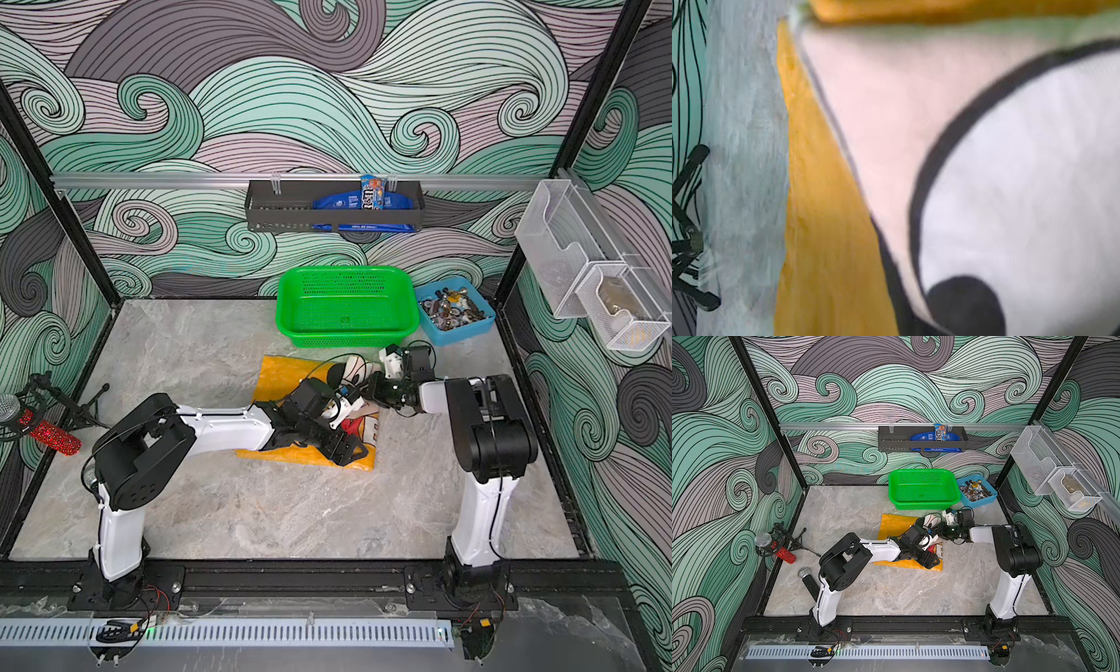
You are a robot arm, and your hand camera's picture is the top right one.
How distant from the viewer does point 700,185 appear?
69.3cm

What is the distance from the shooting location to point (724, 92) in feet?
1.960

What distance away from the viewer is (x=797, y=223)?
28.5 centimetres

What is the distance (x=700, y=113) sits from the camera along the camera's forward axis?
30.21 inches

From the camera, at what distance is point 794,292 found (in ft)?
0.962

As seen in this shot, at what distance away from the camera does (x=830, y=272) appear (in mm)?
240

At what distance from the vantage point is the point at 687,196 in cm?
68.2

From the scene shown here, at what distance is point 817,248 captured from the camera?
257 millimetres

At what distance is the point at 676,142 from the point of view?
766 mm
